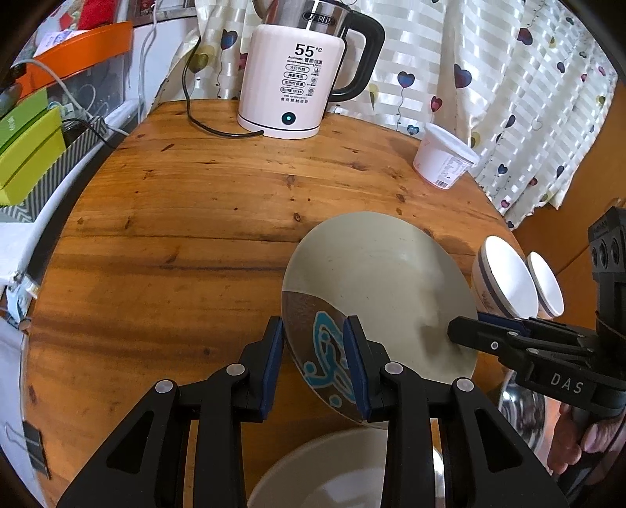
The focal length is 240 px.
[request] At what distance from the camera does the spot at (393, 220) appear? Report lengths in cm.
[reply] 19.3
[request] Taking the spot at (335, 288) as the reference, how far behind it is the spot at (185, 103) in depth? Report lengths in cm.
[reply] 21.2
[request] Estimate the real-world distance between the spot at (335, 288) and the spot at (185, 103). Report lengths in cm.
[reply] 48.6
[request] Distance of the spot at (356, 371) from the lens? Report lengths in cm.
[reply] 8.4
[request] Could you work out the distance between the spot at (393, 220) and the spot at (356, 371)? Report lengths in cm.
[reply] 14.3
[request] dist the spot at (241, 382) to the spot at (222, 289)? Report lengths in cm.
[reply] 11.8
[request] Does the spot at (222, 289) sit beyond the 32 centimeters mark from the camera? True or false?
[reply] false
[request] What's the range from the camera to the spot at (218, 261)? Report lengths in cm.
[reply] 19.2
